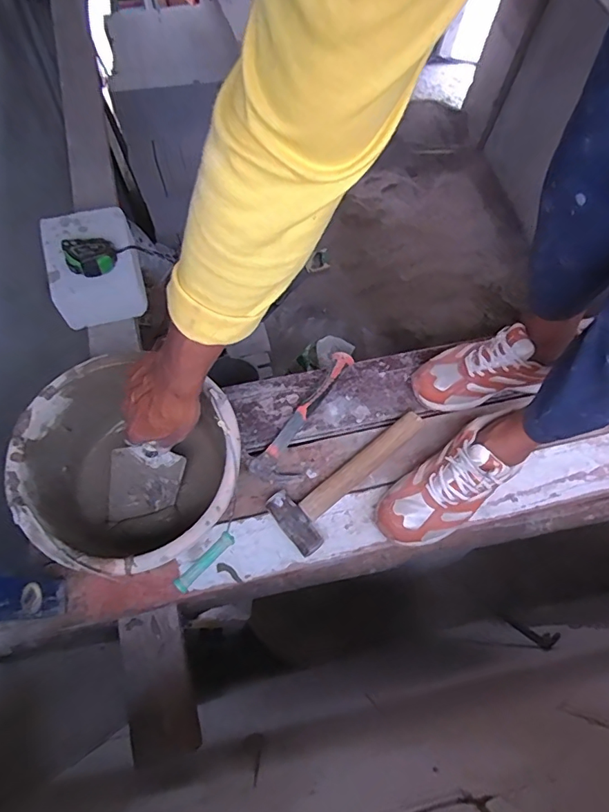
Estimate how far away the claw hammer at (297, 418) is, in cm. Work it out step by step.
Edges: (349, 344), (267, 479)
Actual size parallel to the image plane: about 26.5 cm
Size in pixels = sqrt((349 - 267)^2 + (479 - 344)^2) = 158 px
Focal length: about 480 px
Depth = focal length * actual size / size in pixels = 480 * 26.5 / 158 = 80.5 cm
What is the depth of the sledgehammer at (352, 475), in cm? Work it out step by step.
Edges: (282, 530), (421, 418)
Actual size parallel to the image plane: about 28.6 cm
Size in pixels = sqrt((421 - 282)^2 + (530 - 418)^2) = 179 px
Depth = focal length * actual size / size in pixels = 480 * 28.6 / 179 = 76.7 cm
